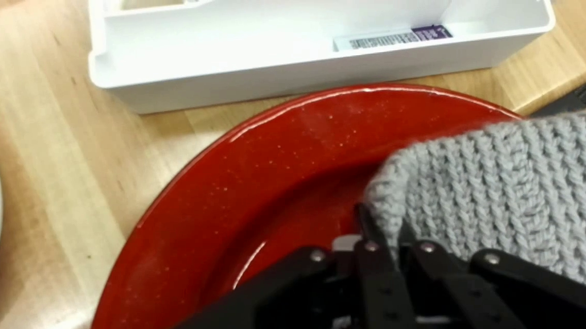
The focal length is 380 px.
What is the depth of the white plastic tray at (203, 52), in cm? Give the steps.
Real size ≈ 19.3 cm
Edge pixels: (89, 56), (507, 56)
Apparent size = 507 - 89 = 418 px
Depth = focal length × real size / apparent size = 380 × 19.3 / 418 = 17.5 cm
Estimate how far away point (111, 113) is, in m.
0.188
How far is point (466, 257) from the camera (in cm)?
15.8
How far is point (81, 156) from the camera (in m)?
0.183
